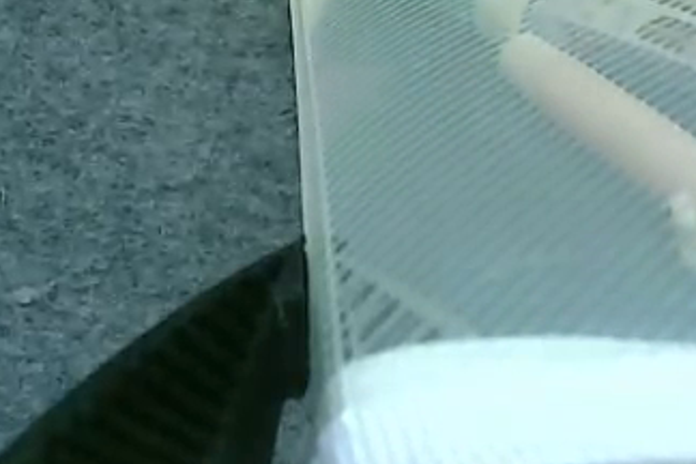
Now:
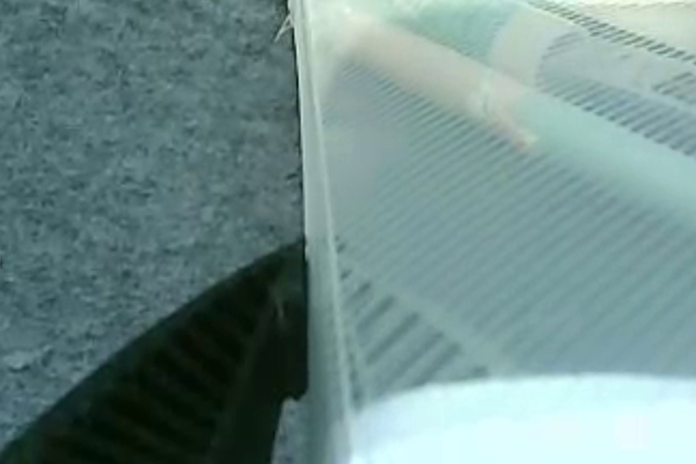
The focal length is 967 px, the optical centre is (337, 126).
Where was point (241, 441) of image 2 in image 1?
on the gripper
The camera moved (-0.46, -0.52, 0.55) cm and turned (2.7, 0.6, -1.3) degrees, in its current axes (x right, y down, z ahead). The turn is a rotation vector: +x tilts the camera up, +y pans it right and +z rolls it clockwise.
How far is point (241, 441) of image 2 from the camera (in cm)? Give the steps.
Match in image 1: it moves with the camera, so can't triangulate
Depth by eye: about 10.8 cm
